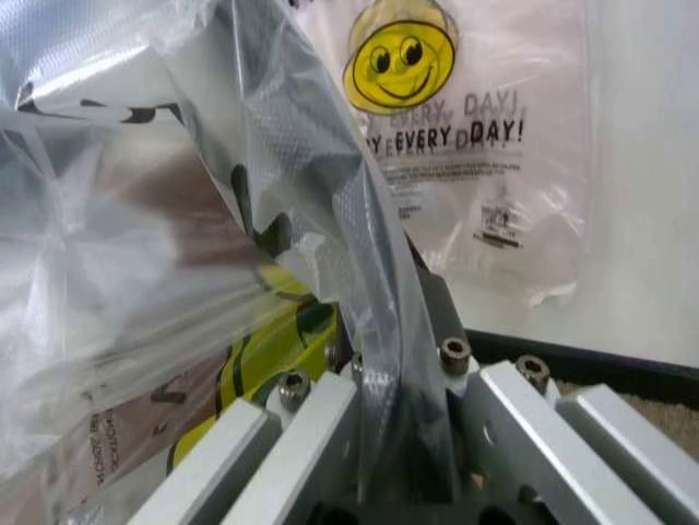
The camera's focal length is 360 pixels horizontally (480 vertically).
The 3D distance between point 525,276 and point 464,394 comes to 0.260 m.
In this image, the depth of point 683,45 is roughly 0.266 m.
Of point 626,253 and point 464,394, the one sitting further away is point 626,253.
